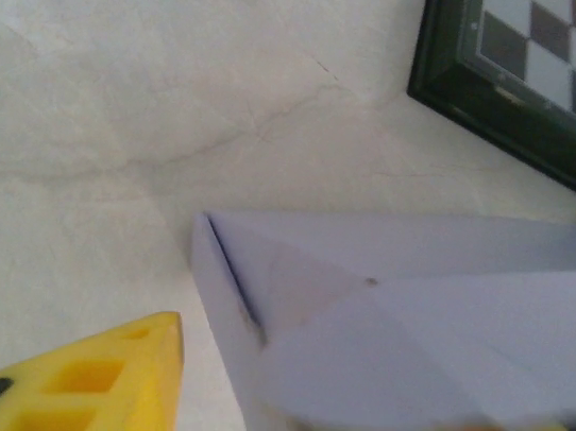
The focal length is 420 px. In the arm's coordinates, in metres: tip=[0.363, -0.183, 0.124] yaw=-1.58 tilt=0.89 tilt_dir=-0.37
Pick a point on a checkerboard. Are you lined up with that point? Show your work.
Checkerboard: at (540, 16)
Going straight down, the gripper lands at: (213, 335)
Error right in the picture ≈ 0.240 m
Error up in the picture ≈ 0.208 m
Picture right, in the arm's axes = (cos(yaw), sin(yaw)) = (cos(-1.58), sin(-1.58)) = (-0.009, -1.000)
Picture up, in the arm's axes = (-sin(yaw), cos(yaw)) = (1.000, -0.009)
Move = error right * picture right + error up * picture up = 0.240 * (-0.009, -1.000) + 0.208 * (1.000, -0.009) = (0.206, -0.242) m
New position = tip + move = (0.363, -0.183) + (0.206, -0.242) = (0.569, -0.425) m
Length of the move = sqrt(0.206^2 + (-0.242)^2) = 0.318 m
Lined up (within 0.02 m)? 0.318 >= 0.02, so no
